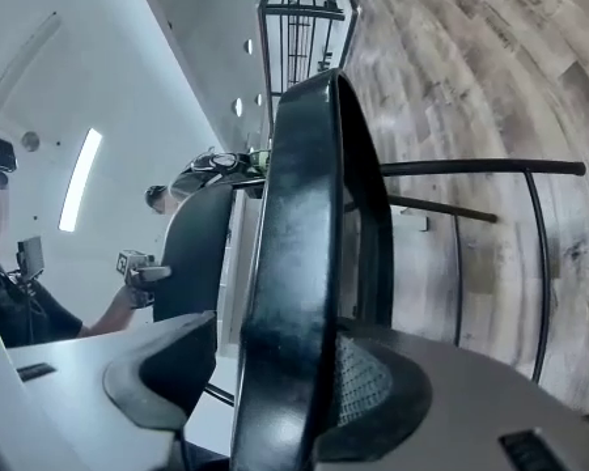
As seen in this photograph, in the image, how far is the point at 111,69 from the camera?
1531 mm

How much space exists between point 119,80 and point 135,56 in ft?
2.122

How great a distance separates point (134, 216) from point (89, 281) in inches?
61.29

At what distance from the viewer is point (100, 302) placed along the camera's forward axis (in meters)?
2.453

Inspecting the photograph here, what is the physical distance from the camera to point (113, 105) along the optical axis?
1970mm

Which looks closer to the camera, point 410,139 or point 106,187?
point 410,139

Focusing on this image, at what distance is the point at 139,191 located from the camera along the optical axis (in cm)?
322.6

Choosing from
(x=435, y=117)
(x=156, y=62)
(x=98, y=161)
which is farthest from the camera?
(x=98, y=161)

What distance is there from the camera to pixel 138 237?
3.402 meters

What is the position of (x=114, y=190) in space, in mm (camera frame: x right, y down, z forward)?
(-3141, -751, 2558)

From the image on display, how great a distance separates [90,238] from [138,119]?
2.388 metres

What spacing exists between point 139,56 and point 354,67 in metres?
2.729

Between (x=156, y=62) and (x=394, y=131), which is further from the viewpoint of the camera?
(x=156, y=62)

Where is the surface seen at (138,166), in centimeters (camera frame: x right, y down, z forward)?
(-307.8, -134.0, 302.8)

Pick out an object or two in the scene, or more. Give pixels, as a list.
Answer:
- black tube legs (481, 169)
- backrest (191, 242)

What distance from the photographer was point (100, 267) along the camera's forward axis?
2.440m

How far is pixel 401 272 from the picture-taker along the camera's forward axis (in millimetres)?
933

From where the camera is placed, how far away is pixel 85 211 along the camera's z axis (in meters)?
2.026
